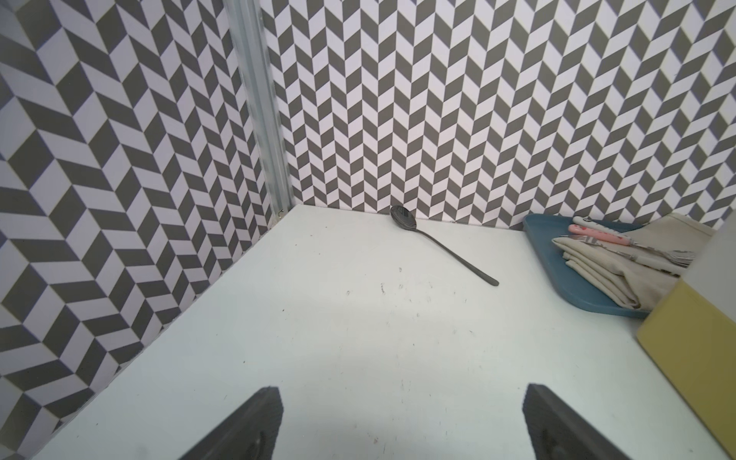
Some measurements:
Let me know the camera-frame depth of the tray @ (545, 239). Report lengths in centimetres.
The tray @ (545, 239) sits about 39.9 cm away.

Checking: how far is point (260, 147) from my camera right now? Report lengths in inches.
Approximately 16.7 in.

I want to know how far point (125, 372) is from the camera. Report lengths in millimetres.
214 mm or so.

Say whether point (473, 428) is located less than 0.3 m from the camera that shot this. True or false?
true

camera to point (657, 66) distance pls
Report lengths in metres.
0.334 m from the camera.

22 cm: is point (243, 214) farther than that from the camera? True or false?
true

